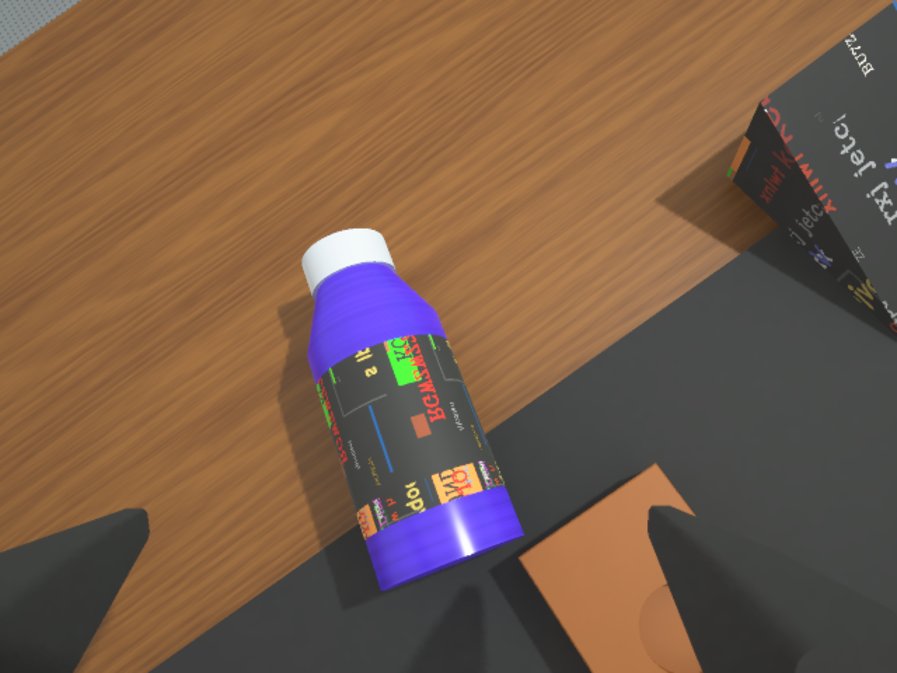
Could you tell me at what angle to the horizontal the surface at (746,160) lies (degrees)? approximately 90°
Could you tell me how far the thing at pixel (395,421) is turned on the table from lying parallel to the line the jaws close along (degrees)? approximately 70°
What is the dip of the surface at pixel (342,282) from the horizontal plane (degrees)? approximately 24°
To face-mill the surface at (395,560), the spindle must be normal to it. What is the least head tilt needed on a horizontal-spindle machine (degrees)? approximately 58°
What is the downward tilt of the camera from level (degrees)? approximately 71°
